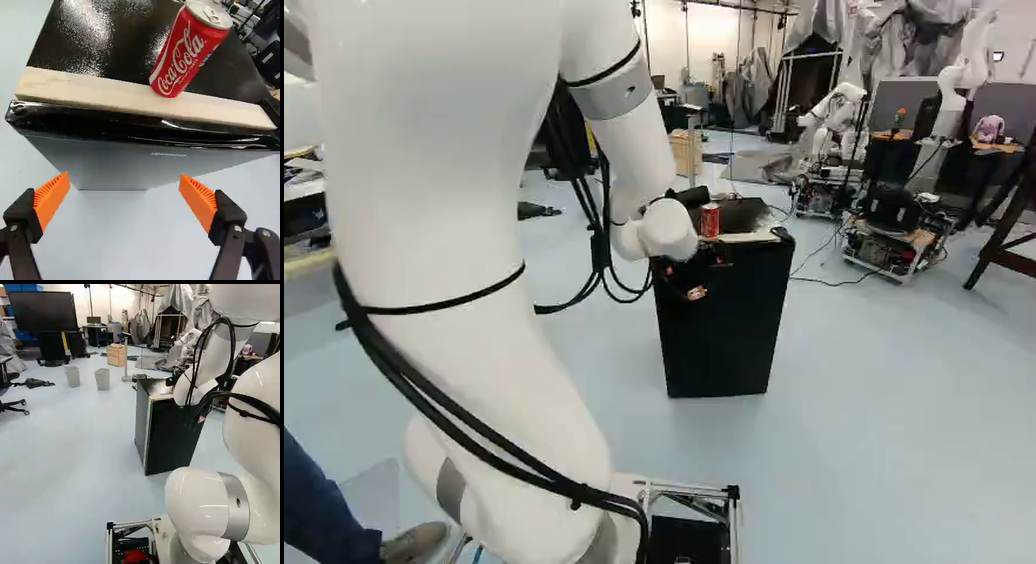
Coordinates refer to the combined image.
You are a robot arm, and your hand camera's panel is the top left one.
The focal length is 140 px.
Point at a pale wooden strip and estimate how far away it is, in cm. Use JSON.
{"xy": [109, 95], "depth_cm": 21.7}
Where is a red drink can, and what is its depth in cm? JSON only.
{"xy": [185, 52], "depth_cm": 16.2}
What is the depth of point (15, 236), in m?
0.10
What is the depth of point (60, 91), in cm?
20.4
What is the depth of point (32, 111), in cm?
18.7
